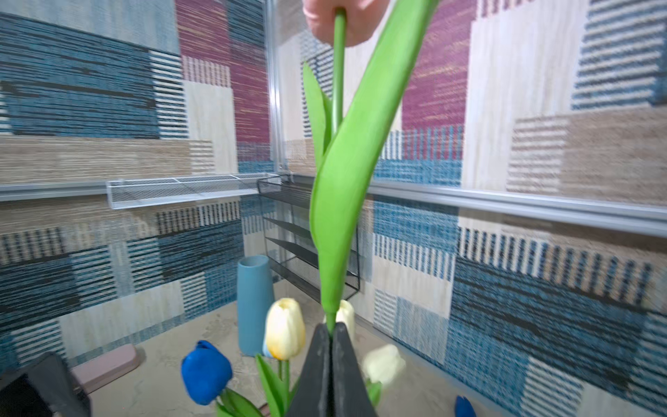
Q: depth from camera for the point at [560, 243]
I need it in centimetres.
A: Looks like 38.1 centimetres.
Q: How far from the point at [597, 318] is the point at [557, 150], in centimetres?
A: Roughly 25.2 centimetres in a straight line.
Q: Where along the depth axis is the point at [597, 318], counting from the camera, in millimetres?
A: Close to 364 millimetres.
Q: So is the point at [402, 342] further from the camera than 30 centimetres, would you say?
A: yes
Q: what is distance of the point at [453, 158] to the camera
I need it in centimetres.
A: It's 47.2 centimetres away.
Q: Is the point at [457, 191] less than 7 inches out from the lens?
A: no
